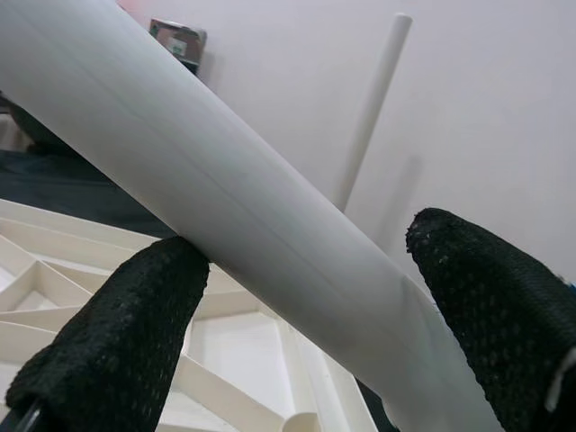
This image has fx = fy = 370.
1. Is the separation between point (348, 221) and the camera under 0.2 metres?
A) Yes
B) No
A
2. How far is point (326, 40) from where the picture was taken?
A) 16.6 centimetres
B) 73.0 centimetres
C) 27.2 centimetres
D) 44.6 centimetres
B
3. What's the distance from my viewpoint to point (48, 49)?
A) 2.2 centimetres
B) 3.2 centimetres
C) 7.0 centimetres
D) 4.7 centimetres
C
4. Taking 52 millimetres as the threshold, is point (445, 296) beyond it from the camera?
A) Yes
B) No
A
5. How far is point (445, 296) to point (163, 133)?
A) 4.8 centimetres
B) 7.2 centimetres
B
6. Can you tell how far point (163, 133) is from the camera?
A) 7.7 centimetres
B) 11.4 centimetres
A
